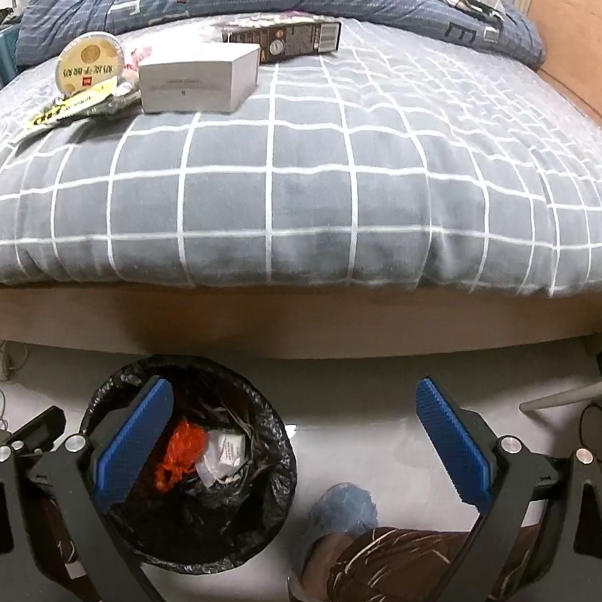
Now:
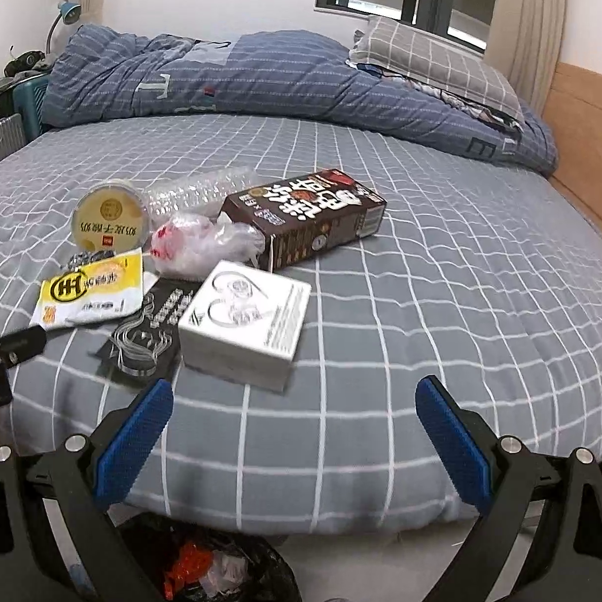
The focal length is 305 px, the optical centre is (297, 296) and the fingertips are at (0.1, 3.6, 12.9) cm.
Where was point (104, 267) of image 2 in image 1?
[82, 95]
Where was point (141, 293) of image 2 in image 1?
[113, 93]
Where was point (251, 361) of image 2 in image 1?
[201, 77]
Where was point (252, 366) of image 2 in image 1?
[202, 83]
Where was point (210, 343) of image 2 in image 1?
[164, 70]
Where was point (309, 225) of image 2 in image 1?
[264, 29]
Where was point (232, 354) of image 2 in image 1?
[184, 75]
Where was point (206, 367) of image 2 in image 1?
[163, 107]
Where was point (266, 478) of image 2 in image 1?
[210, 178]
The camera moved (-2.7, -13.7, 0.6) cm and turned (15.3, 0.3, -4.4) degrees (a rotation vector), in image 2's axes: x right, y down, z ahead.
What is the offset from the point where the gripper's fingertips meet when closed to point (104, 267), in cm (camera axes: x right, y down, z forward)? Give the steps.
Same point in image 1: (82, 95)
Lens distortion: too large to triangulate
Estimated depth ≈ 24.5 cm
Right of the camera ≈ -18.2 cm
Down from the camera ≈ -2.8 cm
From the fingertips = (right, down, depth) − fingertips = (-18.2, -2.8, 24.5) − (0.1, 3.6, 12.9) = (-18.3, -6.4, 11.6) cm
If I closed now, would that point be between the fingertips? no
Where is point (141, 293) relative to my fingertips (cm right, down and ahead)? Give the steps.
Same point in image 1: (113, 93)
Lens distortion: too large to triangulate
Estimated depth ≈ 22.8 cm
Right of the camera ≈ -12.9 cm
Down from the camera ≈ -0.3 cm
From the fingertips = (right, down, depth) − fingertips = (-12.9, -0.3, 22.8) − (0.1, 3.6, 12.9) = (-13.0, -3.9, 9.9) cm
If I closed now, would that point be between the fingertips? no
